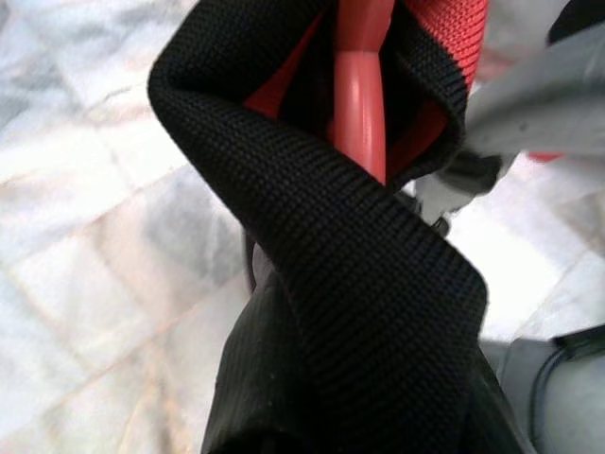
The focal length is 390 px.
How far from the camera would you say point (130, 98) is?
2.599 ft

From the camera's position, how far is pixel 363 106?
0.067 meters

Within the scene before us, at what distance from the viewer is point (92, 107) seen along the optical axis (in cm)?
78.3

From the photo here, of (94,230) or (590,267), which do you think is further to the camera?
(590,267)

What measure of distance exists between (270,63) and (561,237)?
1.065 metres

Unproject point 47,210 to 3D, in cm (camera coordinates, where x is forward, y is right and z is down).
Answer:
(74.2, -49.5, -3.1)

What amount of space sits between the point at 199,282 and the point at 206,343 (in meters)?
0.120

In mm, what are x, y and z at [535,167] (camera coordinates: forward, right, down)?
(931, 572, -144)

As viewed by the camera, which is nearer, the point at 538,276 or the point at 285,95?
the point at 285,95

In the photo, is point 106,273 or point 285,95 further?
point 106,273

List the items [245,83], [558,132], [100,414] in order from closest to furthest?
[245,83], [558,132], [100,414]

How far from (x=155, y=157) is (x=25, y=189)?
254 mm

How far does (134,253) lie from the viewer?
0.749 m

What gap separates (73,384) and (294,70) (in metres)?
0.833

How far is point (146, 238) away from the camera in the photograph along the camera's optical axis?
756mm

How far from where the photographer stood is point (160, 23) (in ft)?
2.704

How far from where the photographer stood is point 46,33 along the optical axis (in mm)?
805

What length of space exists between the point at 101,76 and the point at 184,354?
59.5 cm

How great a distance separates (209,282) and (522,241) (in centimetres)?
72.3

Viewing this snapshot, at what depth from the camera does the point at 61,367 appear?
2.329ft

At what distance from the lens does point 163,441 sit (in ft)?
2.340

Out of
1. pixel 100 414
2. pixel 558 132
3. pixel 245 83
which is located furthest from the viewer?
pixel 100 414

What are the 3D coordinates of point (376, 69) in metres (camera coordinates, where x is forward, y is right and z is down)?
(0.067, 0.013, -0.028)
